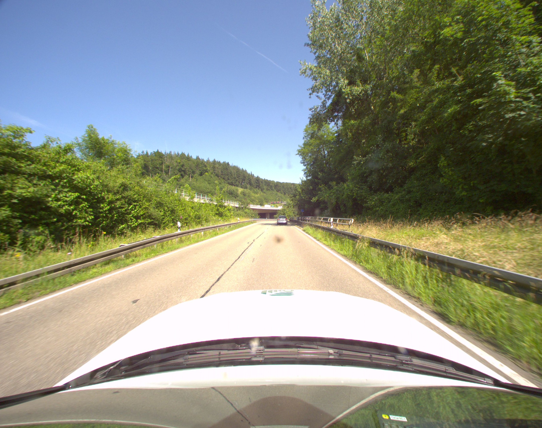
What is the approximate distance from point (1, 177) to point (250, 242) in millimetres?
8944

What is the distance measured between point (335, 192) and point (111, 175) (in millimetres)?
18460

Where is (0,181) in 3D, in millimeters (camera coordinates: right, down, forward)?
(-7418, -822, 5477)

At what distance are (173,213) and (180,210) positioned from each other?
207 centimetres

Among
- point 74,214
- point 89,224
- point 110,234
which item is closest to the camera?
point 74,214

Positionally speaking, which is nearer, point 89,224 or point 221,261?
point 221,261

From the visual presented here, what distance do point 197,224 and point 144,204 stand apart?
876cm

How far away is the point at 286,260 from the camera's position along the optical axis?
6791 mm

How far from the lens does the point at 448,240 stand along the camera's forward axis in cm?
595

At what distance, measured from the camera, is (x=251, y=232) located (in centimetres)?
1884

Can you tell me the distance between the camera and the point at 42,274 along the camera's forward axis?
14.7 feet

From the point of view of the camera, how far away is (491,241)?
212 inches

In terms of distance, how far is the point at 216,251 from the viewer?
8827 millimetres

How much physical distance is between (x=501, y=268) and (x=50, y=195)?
481 inches

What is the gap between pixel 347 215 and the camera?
20651mm

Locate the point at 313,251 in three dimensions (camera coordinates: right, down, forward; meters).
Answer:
(1.60, 1.60, 8.37)

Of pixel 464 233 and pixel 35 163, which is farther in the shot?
pixel 35 163

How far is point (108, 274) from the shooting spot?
553cm

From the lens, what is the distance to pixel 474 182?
8667mm

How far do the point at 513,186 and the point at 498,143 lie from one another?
2.03 metres

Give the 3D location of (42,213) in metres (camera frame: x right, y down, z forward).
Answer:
(-7.18, 0.02, 6.26)

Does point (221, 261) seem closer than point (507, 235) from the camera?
No

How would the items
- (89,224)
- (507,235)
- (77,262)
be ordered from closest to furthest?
(507,235) < (77,262) < (89,224)
